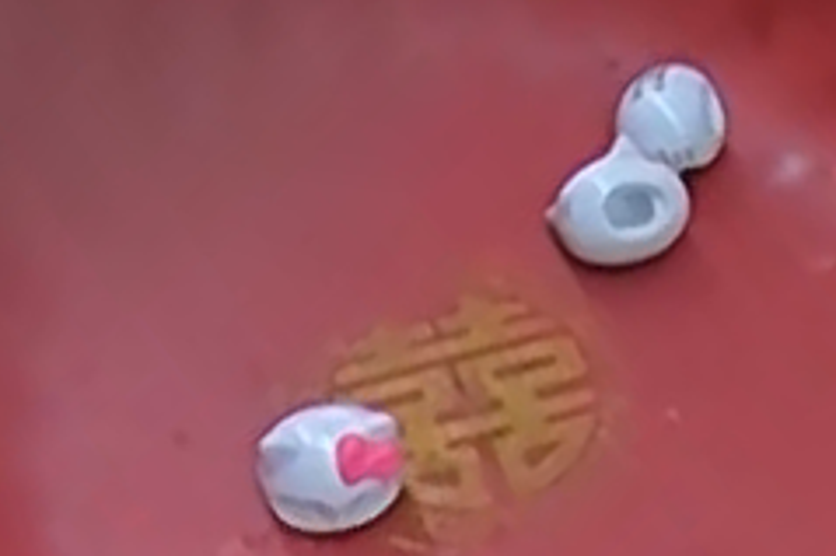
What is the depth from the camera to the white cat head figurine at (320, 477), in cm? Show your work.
Edge pixels: (255, 463), (405, 463)
Actual size parallel to the image plane: about 2.7 cm
Size in the image = 405 - 255 = 150 px
Focal length: about 2040 px
Depth = focal length * actual size / size in the image = 2040 * 2.7 / 150 = 36.7 cm
